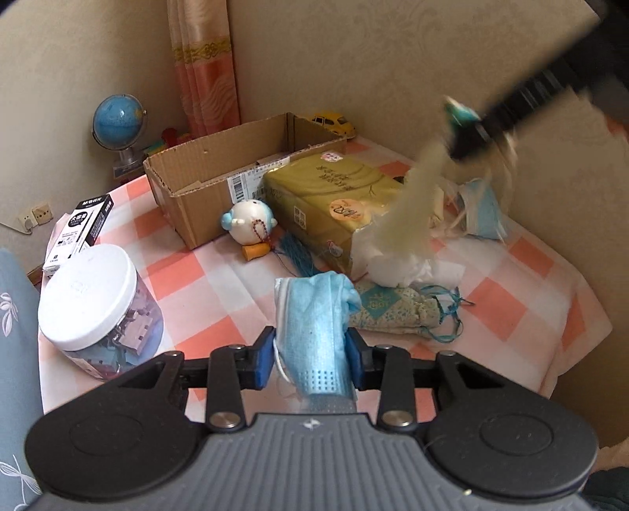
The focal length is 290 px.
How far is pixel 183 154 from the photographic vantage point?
0.348 metres

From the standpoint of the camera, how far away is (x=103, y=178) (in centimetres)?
99.2

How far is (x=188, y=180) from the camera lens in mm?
371

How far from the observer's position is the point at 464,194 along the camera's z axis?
12.08 inches

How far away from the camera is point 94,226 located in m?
0.321

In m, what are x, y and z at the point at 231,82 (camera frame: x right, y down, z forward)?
(-0.257, -0.576, 0.780)

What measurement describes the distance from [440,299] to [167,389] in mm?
219

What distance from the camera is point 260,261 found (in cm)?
28.5

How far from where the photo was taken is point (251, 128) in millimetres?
390

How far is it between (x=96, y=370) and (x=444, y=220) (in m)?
0.389

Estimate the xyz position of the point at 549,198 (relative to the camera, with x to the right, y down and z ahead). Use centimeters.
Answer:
(30.7, -8.5, 28.1)

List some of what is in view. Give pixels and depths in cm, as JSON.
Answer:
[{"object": "patterned sachet", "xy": [392, 311], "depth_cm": 21.9}, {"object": "checked tablecloth", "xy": [205, 275], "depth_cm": 27.5}, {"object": "folded blue face mask", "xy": [315, 326], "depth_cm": 13.0}]

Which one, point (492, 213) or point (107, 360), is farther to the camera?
point (492, 213)

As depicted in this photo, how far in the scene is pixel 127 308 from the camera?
0.179m

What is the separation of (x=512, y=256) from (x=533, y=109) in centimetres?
23.9

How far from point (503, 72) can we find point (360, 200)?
27.1 centimetres

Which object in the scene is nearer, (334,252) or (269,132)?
(334,252)

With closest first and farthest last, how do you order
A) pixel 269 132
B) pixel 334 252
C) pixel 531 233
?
1. pixel 334 252
2. pixel 531 233
3. pixel 269 132
